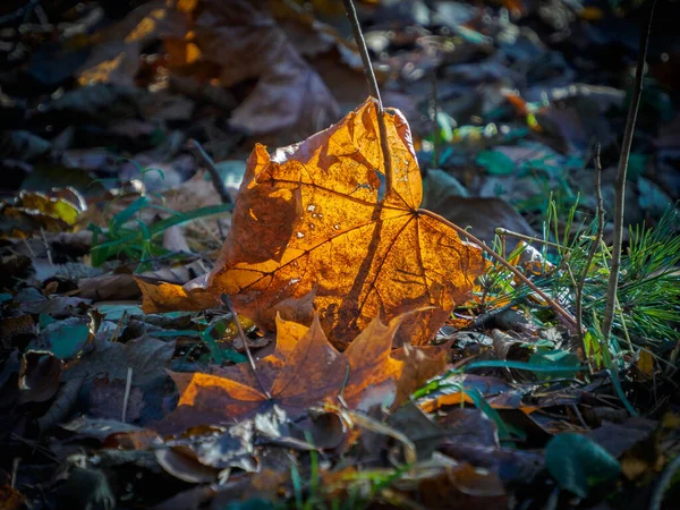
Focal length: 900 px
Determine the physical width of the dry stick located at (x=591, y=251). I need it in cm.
~0.3 cm
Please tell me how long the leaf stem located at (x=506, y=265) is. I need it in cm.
~9.5 cm
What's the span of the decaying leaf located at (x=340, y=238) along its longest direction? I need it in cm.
~16.5 cm
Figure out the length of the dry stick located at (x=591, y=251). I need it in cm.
~9.6 cm
